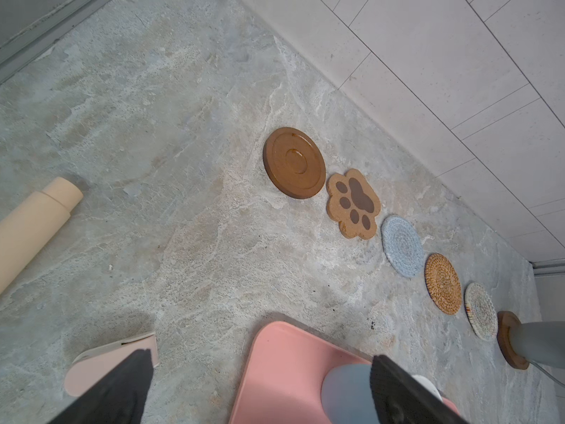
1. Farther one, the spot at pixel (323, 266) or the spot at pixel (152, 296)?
the spot at pixel (323, 266)
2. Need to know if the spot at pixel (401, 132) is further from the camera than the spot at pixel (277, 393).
yes
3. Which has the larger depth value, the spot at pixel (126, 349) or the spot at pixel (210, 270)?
the spot at pixel (210, 270)
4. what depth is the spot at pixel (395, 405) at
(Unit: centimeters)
7.8 cm
